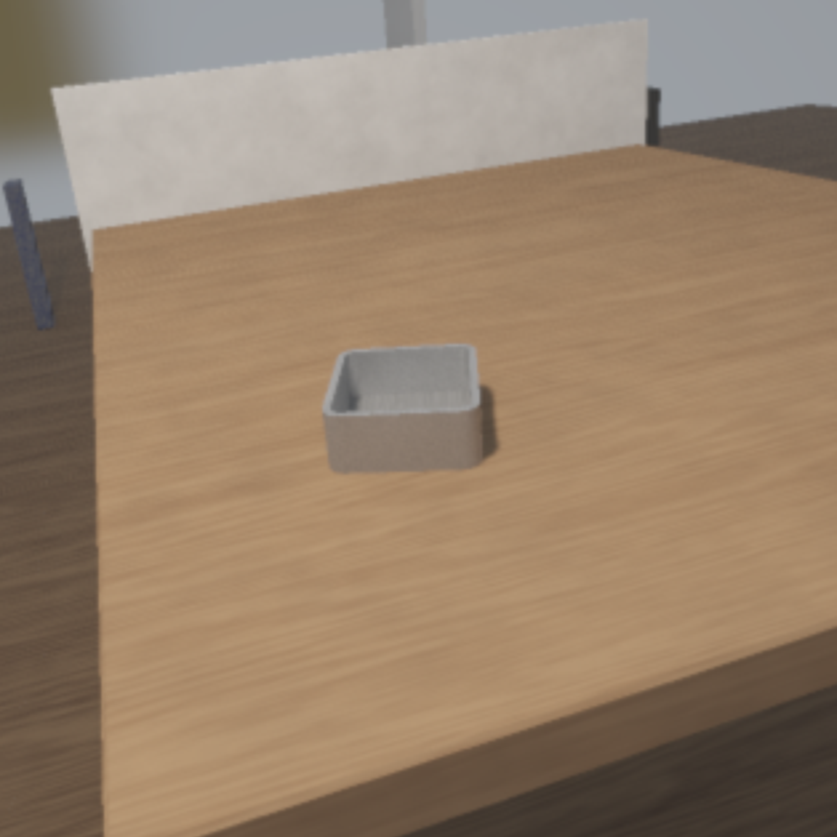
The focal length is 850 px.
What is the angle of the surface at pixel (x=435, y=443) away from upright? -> around 0 deg
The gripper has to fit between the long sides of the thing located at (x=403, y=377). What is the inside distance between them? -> around 6.8 cm
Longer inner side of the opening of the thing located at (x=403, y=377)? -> around 7.7 cm
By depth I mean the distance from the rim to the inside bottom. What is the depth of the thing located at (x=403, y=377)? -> around 2.7 cm
